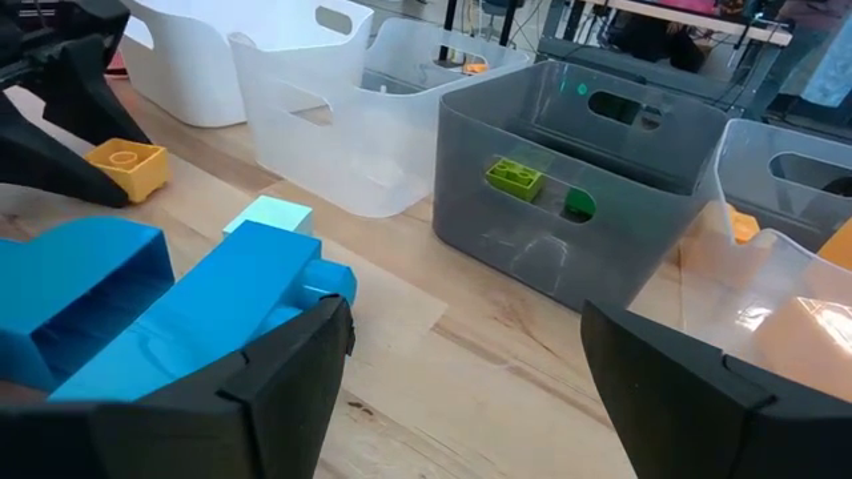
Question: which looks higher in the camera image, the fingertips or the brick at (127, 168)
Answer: The brick at (127, 168) is higher in the camera image.

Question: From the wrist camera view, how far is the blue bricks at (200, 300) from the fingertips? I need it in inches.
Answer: About 4.1 inches.

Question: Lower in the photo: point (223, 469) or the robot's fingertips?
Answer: In the photo, point (223, 469) appears lower than the robot's fingertips.

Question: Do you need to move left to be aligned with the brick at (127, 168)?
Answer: yes

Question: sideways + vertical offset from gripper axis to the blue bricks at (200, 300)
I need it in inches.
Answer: Shift 3.7 inches to the left and 0.8 inches down.

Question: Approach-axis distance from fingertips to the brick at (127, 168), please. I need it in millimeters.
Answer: The brick at (127, 168): 147 millimeters.

